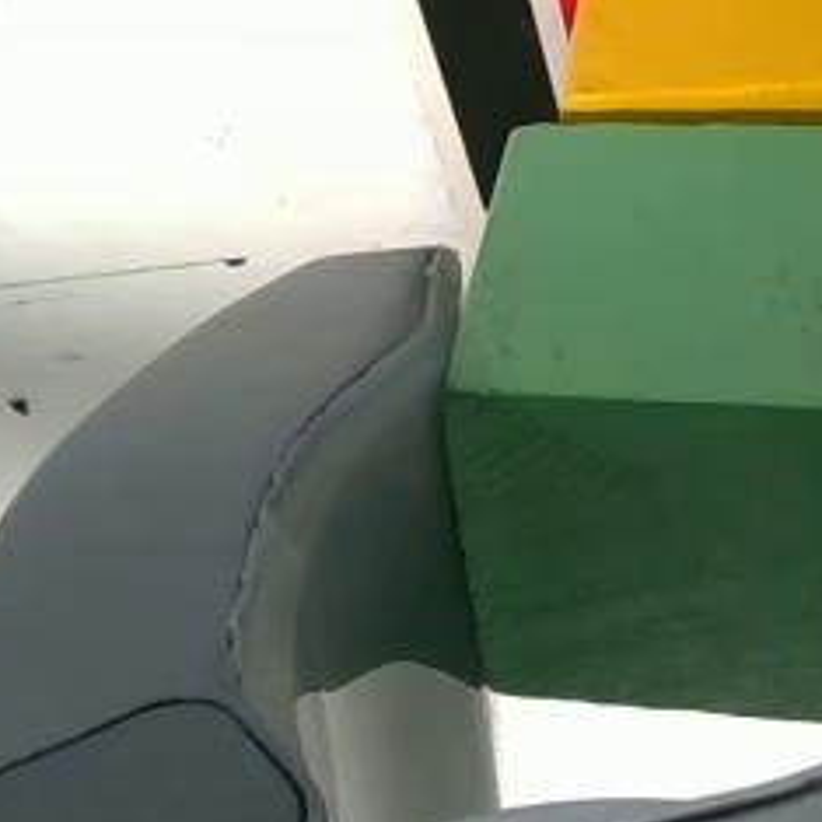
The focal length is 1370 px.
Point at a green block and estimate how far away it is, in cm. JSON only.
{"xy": [701, 414], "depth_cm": 10.1}
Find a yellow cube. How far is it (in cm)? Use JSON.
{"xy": [809, 5], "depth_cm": 14.1}
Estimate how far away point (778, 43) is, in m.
0.138
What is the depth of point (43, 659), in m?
0.079
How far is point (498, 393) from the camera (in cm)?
10.3
